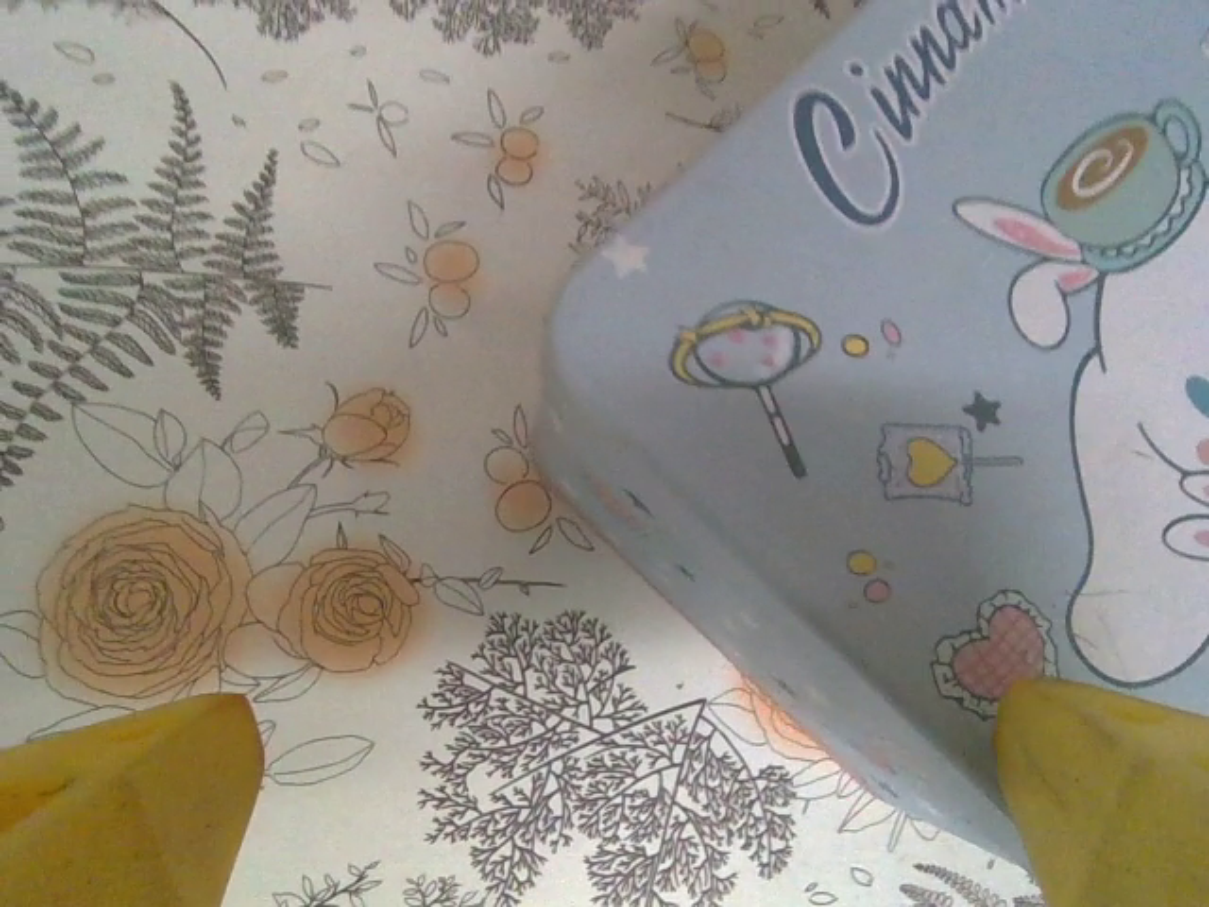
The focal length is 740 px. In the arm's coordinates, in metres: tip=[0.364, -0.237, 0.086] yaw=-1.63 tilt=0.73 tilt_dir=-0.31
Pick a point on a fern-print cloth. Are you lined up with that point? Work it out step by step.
Fern-print cloth: pixel (295, 222)
Going straight down, the gripper lands at: (555, 689)
Offset right in the image ≈ -0.062 m
Offset up in the image ≈ 0.106 m
Image right, in the arm's axes = (cos(yaw), sin(yaw)) = (cos(-1.63), sin(-1.63)) = (-0.059, -0.998)
Image up, in the arm's axes = (-sin(yaw), cos(yaw)) = (0.998, -0.059)
Move = offset right × image right + offset up × image up = -0.062 × (-0.059, -0.998) + 0.106 × (0.998, -0.059) = (0.109, 0.056) m
Goal = tip + move = (0.364, -0.237) + (0.109, 0.056) = (0.473, -0.181) m
Distance to move = √(0.109² + 0.056²) = 0.123 m
Lined up (within 0.02 m)? 0.123 ≥ 0.02, so no
